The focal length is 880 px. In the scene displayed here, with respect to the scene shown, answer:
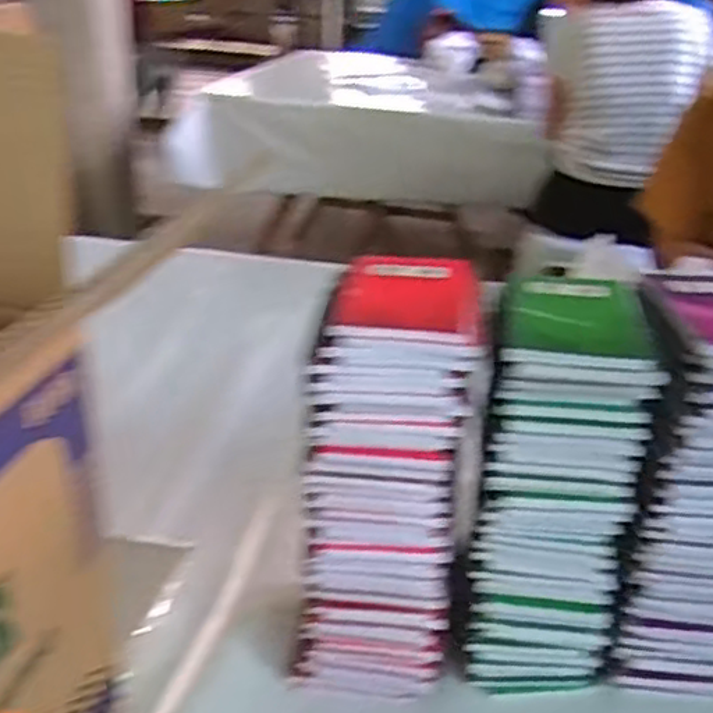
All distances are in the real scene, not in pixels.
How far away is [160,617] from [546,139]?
222.1cm

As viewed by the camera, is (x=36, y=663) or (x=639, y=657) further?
(x=639, y=657)

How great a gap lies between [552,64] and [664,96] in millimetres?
393

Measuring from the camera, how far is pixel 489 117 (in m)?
2.845

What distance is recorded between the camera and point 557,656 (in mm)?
613

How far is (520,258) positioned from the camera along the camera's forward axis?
8.349 ft

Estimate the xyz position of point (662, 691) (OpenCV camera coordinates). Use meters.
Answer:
(0.221, 0.243, 0.616)

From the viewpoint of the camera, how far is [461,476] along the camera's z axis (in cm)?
55.7

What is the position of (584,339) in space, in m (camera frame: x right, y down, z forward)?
(0.144, -0.011, 0.544)

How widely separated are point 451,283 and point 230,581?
0.305 metres

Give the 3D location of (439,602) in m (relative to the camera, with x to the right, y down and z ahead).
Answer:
(0.056, 0.165, 0.584)

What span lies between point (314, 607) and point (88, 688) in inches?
11.31

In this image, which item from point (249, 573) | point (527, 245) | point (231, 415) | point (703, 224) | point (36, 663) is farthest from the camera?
point (527, 245)

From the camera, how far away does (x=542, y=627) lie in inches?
23.71

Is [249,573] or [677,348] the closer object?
[677,348]

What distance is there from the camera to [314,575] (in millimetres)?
587

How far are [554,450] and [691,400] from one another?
0.088 meters

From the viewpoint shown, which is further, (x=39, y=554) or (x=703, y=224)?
(x=703, y=224)

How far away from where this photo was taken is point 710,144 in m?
1.486

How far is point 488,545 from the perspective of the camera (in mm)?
578

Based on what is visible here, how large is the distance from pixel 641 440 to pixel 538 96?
233.7cm

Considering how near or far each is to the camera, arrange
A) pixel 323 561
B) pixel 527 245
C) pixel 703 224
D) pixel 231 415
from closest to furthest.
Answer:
pixel 323 561 → pixel 231 415 → pixel 703 224 → pixel 527 245

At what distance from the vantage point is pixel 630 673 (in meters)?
0.618
